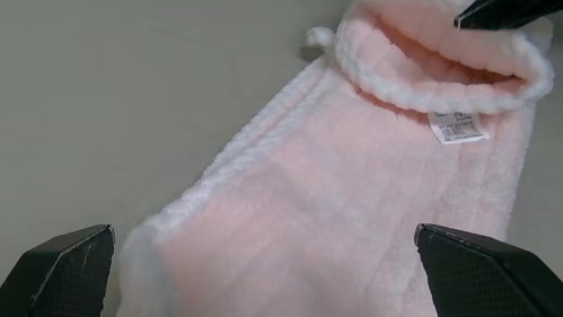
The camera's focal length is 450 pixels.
* **true width of the small white label:** 1.0 in.
* **range to the small white label:** 8.5 in.
